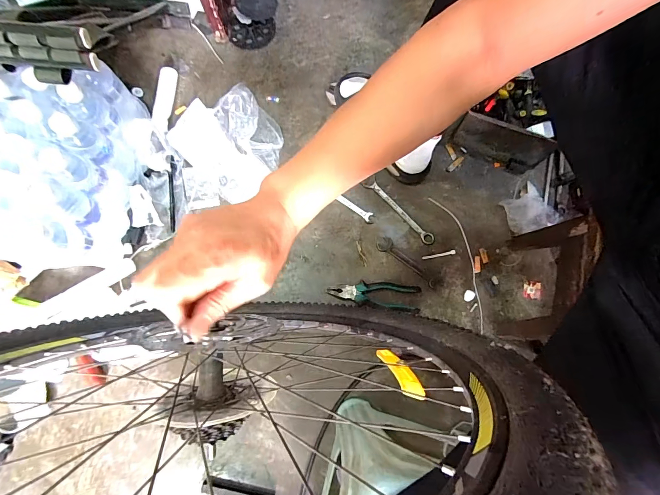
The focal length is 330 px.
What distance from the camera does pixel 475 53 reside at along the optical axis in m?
0.28

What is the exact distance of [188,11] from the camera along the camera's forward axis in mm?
810

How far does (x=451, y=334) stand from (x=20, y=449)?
832mm

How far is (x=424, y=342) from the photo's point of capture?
1.482ft

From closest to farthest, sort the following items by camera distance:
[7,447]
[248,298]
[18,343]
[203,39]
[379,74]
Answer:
[248,298]
[379,74]
[18,343]
[7,447]
[203,39]

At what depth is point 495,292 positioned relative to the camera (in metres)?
0.71

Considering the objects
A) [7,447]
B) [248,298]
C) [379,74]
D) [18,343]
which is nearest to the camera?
[248,298]

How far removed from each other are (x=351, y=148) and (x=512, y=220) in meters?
0.59

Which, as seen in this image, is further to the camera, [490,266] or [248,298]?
[490,266]

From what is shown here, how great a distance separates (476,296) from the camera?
70.6 cm

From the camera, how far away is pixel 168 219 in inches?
28.54

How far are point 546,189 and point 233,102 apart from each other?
0.72m

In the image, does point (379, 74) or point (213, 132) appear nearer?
point (379, 74)

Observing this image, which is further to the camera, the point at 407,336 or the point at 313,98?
the point at 313,98

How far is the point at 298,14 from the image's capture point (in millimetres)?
851

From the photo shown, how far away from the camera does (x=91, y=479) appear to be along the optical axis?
644 millimetres

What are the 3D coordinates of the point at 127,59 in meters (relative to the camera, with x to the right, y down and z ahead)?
(-0.468, -0.434, 0.773)

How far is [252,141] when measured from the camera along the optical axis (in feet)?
2.44

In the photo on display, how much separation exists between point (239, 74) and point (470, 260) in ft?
2.29

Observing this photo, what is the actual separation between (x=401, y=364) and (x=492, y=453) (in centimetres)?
16.4

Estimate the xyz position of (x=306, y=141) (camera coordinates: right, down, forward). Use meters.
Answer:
(-0.057, -0.251, 0.790)

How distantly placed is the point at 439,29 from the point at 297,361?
2.012 feet

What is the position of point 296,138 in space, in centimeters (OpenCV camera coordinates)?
(-7.9, -25.8, 78.8)
